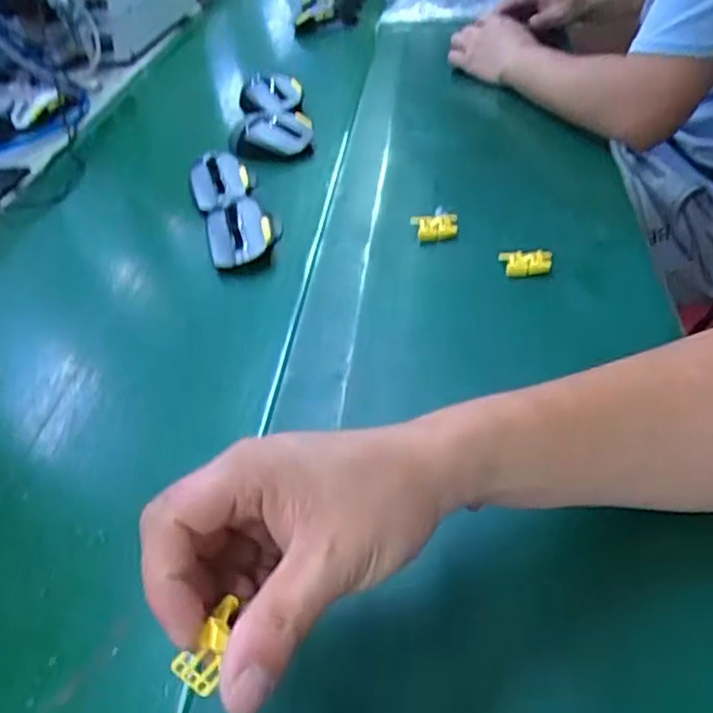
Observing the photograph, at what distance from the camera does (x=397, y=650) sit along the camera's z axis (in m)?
0.359

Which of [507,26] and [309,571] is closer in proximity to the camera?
[309,571]

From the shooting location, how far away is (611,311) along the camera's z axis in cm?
57.9

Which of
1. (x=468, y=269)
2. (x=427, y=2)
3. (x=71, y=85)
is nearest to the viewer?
(x=468, y=269)

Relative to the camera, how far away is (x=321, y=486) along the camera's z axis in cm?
27.6

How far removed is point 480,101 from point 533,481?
664 millimetres

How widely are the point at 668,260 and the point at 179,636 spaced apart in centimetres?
76.6

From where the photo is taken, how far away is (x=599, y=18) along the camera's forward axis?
976 mm

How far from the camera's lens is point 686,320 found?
2.896 feet

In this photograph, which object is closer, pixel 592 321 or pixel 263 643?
pixel 263 643

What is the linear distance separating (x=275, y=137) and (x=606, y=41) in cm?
58.8

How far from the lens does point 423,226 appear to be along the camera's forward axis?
623 mm

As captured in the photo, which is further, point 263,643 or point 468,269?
point 468,269

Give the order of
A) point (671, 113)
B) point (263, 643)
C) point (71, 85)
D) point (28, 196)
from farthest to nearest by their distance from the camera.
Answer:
point (71, 85)
point (28, 196)
point (671, 113)
point (263, 643)

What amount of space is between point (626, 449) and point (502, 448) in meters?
0.063

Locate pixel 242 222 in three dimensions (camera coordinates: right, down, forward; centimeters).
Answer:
(-10.8, -12.6, 63.6)

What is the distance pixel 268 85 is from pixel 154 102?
1.081 ft

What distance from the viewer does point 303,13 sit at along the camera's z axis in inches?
45.03

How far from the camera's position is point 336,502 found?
0.897ft

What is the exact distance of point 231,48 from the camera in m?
1.662

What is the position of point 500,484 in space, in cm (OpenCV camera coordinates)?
(6.8, 6.1, 32.1)

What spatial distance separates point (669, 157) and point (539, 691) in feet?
2.175

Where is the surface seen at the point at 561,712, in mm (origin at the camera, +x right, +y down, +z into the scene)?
(99, 171, 325)
